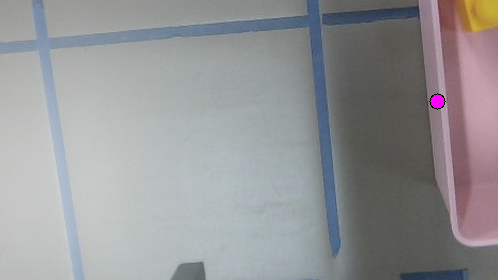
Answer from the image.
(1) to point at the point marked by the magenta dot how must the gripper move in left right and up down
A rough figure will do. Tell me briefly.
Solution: Jog 69 mm right and 27 mm up.
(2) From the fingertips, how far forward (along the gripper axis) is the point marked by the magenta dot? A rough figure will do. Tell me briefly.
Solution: Still 203 mm.
